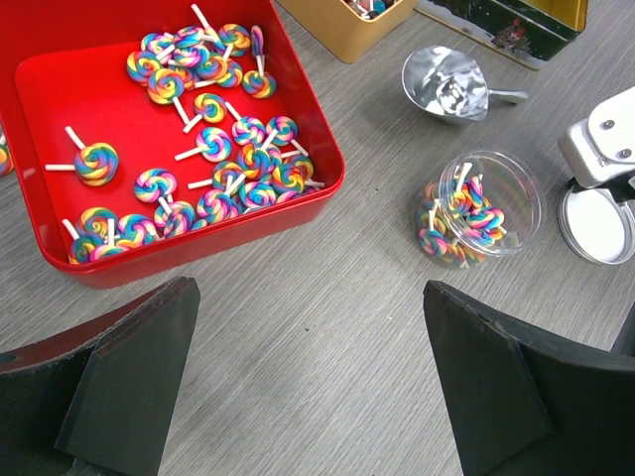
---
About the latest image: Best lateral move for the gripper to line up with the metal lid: right.
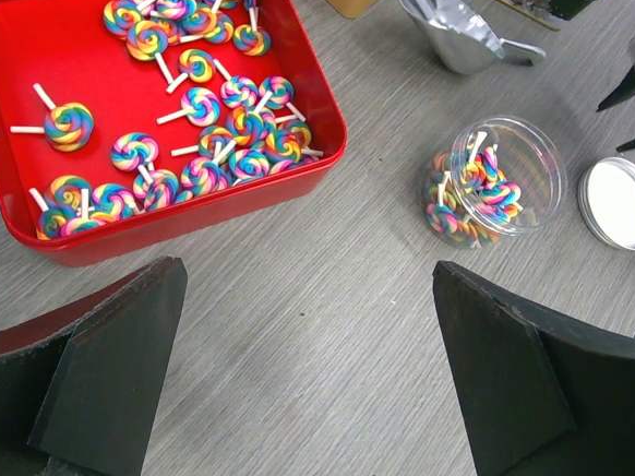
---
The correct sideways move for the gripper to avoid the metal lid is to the left.
